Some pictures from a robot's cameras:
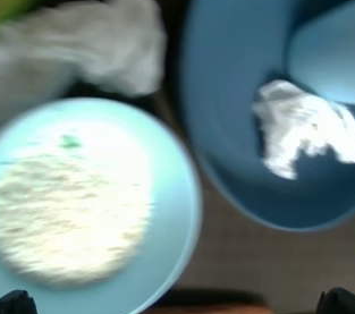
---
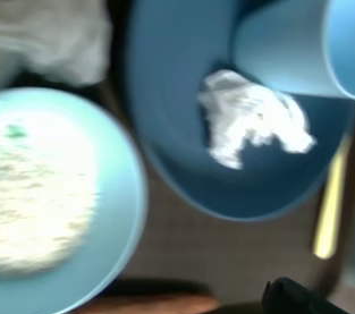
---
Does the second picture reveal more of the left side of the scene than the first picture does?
no

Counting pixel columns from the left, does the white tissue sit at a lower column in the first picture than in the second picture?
no

